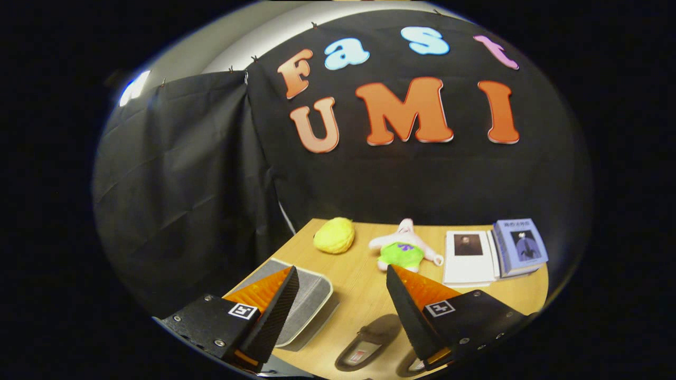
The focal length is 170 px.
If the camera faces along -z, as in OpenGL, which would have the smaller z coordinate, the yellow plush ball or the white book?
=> the yellow plush ball
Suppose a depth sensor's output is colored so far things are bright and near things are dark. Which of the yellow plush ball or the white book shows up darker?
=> the white book
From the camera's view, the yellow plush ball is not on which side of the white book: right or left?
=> right
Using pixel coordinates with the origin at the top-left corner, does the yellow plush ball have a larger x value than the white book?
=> no
